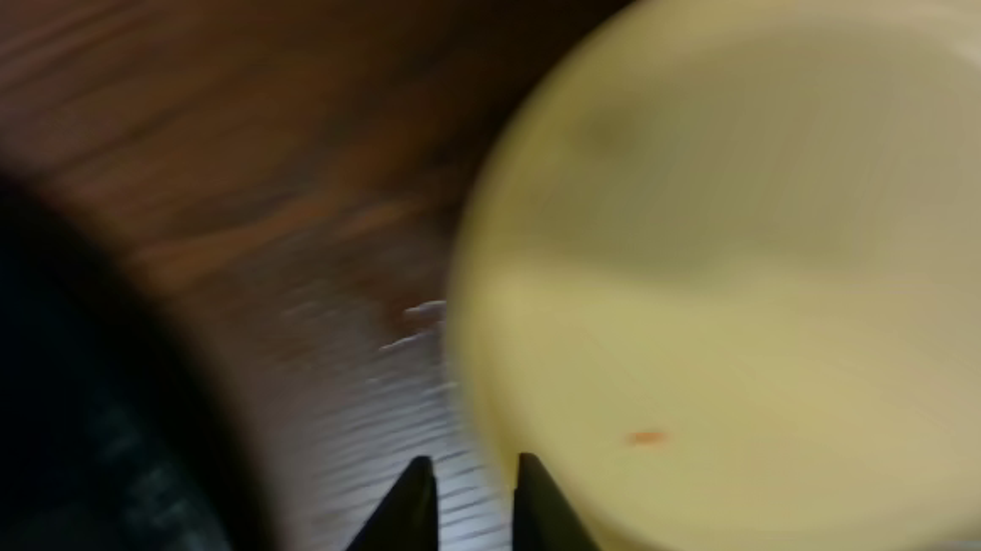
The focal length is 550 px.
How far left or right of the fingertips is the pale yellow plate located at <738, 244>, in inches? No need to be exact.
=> 3 inches to the right
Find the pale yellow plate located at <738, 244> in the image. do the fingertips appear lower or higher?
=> lower
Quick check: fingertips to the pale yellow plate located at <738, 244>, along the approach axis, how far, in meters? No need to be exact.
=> about 0.07 meters
